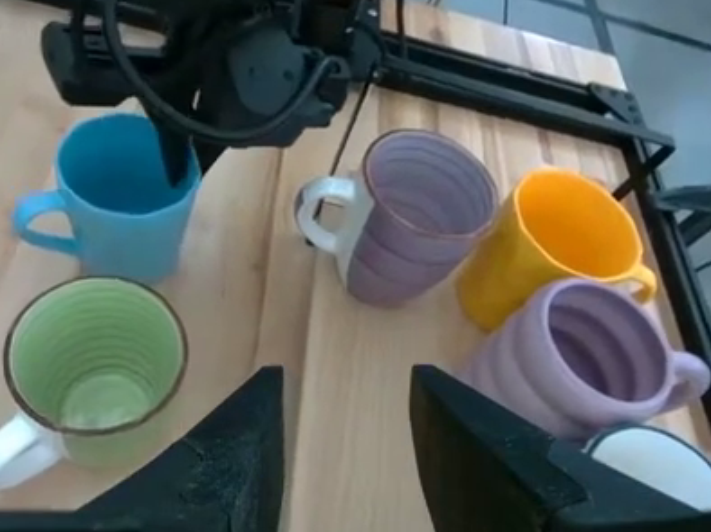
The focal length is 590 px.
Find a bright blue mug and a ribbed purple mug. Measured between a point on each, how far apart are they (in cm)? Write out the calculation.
Bright blue mug: pixel (112, 220), depth ≈ 34.4 cm
Ribbed purple mug: pixel (574, 343), depth ≈ 35.7 cm
Difference in the image plane ≈ 28.8 cm
Depth difference = 35.7 − 34.4 = 1.3 cm
Total distance = √(difference in the image plane² + depth difference²) = √(28.8² + 1.3²) = 28.8 cm
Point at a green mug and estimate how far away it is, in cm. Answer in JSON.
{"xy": [96, 338], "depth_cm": 34.4}
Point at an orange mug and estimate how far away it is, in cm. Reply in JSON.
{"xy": [565, 235], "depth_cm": 39.7}
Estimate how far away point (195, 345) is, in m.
0.420
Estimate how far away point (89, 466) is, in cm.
33.9
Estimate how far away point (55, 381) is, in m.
0.341
